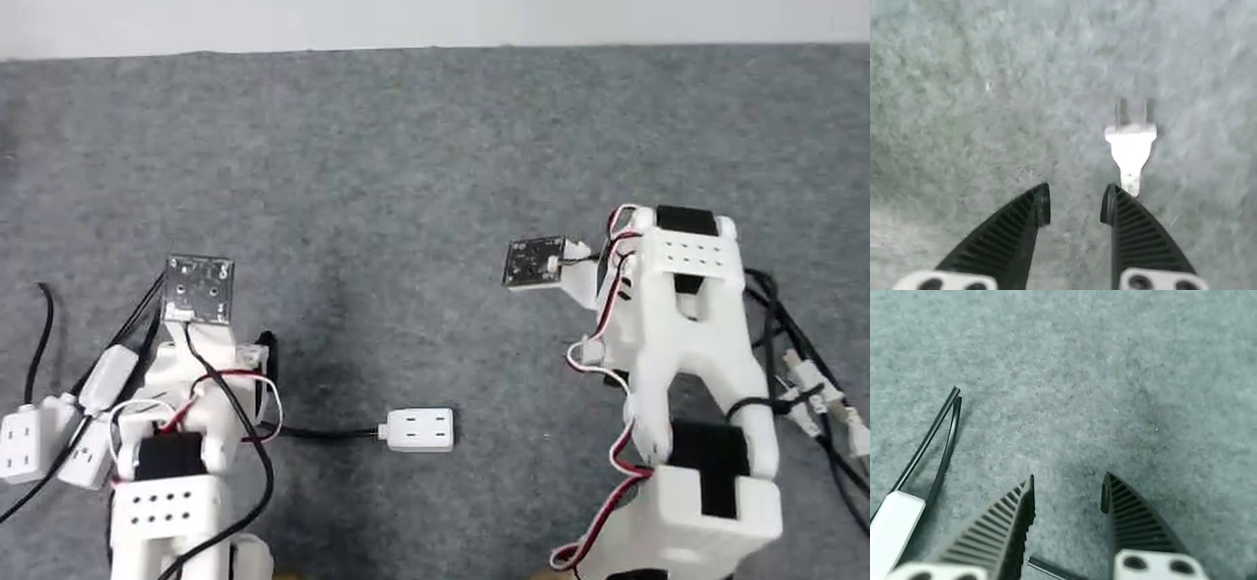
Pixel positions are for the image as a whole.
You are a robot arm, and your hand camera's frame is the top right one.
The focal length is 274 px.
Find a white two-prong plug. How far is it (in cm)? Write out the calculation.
Location: (1131, 142)
Edge pixels: (1105, 136), (1151, 151)
Size in the image = sqrt((1151 - 1105)^2 + (151 - 136)^2) = 48 px
Physical size: about 2.7 cm
Distance from the camera = focal length * physical size / size in the image = 274 * 2.7 / 48 = 15.4 cm
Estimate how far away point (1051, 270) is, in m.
0.204
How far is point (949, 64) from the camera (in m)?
0.141
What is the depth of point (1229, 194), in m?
0.161
